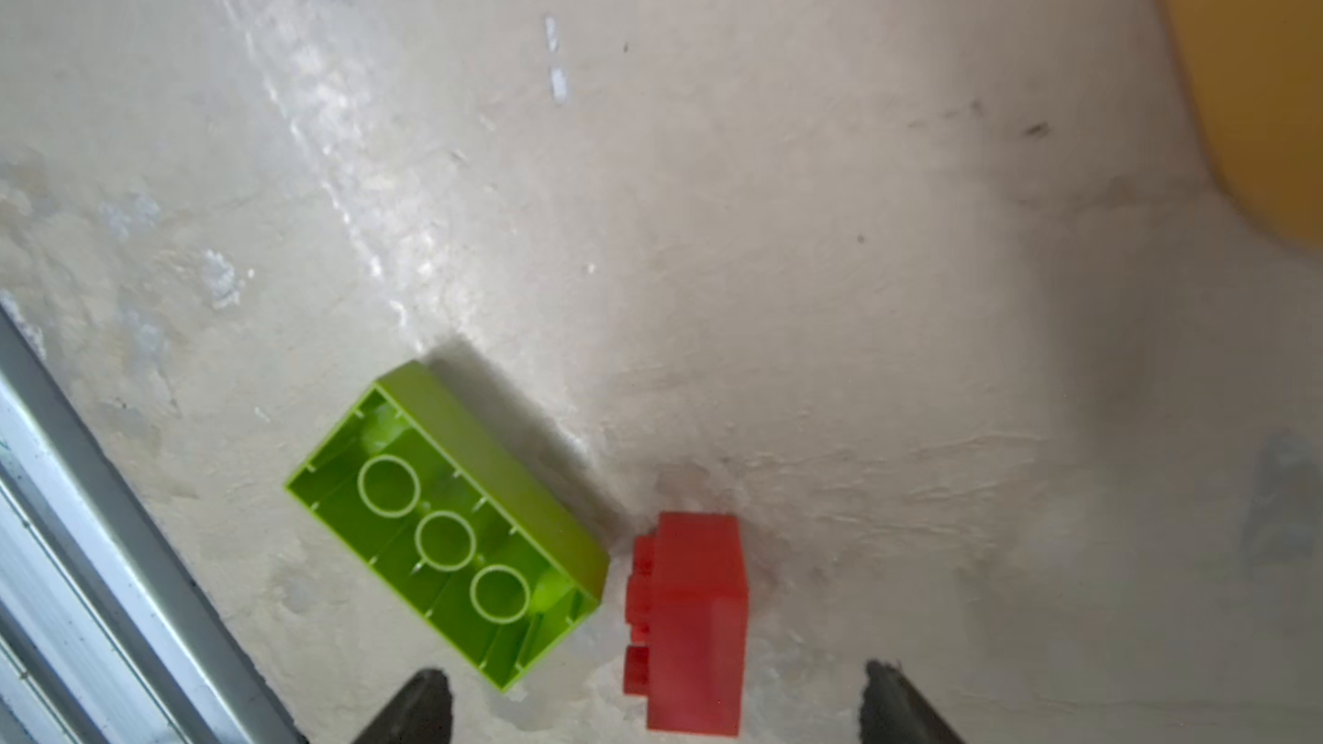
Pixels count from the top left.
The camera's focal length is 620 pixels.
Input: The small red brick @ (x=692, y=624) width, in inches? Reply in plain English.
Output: My estimate is 0.9 inches.
